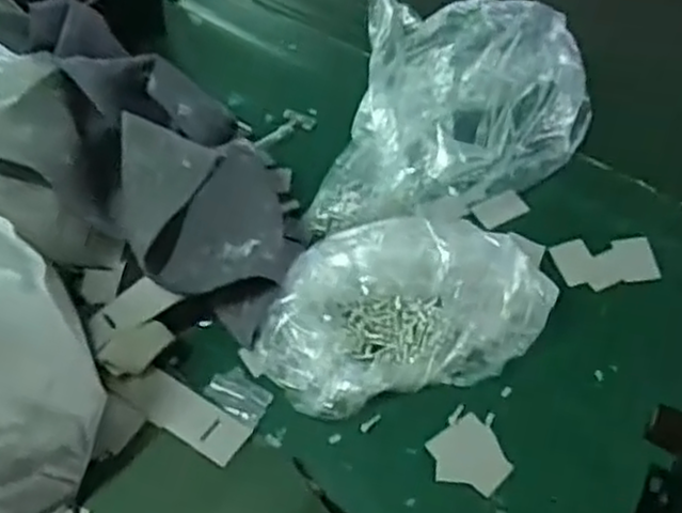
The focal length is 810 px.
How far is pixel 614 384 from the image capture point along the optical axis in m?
0.433

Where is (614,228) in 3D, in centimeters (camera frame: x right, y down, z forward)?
(17.4, -1.8, 51.0)

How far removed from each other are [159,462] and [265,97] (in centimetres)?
31.9

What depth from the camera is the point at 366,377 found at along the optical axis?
442 mm

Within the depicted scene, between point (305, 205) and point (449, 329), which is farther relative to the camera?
point (305, 205)

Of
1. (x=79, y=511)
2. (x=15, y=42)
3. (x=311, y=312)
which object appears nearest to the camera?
(x=79, y=511)

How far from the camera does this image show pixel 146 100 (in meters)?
0.560

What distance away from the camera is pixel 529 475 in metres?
0.409

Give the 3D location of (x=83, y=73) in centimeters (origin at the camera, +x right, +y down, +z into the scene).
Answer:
(-16.9, -12.0, 55.0)

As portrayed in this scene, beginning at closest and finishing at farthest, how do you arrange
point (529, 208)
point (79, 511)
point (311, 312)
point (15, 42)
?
point (79, 511) < point (311, 312) < point (529, 208) < point (15, 42)

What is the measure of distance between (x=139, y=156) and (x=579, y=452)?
1.029 ft

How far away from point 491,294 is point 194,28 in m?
0.383

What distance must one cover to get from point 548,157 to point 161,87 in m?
0.262

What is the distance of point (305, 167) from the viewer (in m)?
0.583

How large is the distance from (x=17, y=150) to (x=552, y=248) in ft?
1.094

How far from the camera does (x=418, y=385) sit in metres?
0.448

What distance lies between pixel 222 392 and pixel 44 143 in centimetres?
19.3

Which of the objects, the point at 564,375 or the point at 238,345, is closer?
the point at 564,375

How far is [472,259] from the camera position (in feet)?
1.527

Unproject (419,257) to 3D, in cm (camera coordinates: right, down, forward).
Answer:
(4.7, 0.0, 48.2)

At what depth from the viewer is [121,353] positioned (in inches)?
18.35

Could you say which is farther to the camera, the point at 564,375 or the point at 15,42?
the point at 15,42

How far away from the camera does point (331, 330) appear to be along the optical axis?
1.524 feet
